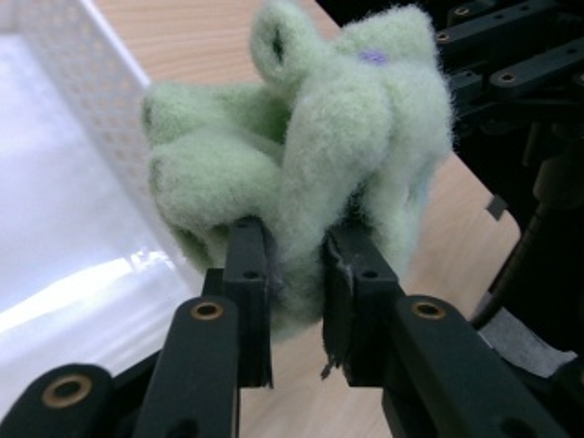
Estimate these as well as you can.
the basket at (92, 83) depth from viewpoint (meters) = 0.239
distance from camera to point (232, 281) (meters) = 0.071
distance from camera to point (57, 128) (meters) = 0.258
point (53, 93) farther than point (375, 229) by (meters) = 0.175
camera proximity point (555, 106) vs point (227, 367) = point (227, 367)
